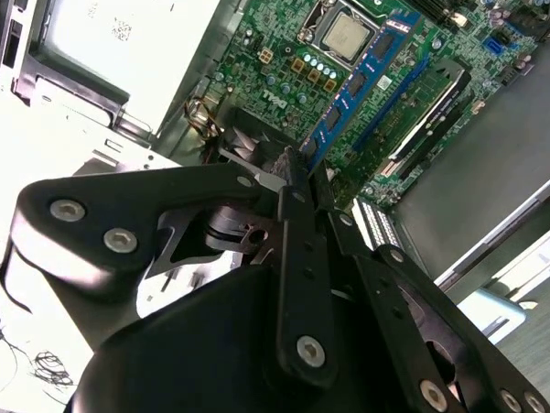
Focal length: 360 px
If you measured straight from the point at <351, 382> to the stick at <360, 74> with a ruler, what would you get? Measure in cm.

12.2 centimetres

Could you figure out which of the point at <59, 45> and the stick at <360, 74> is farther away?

the point at <59, 45>

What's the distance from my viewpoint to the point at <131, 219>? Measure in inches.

3.2 inches

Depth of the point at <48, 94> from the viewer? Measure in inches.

8.1 inches

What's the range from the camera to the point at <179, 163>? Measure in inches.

9.1 inches

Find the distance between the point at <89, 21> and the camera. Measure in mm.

196 millimetres

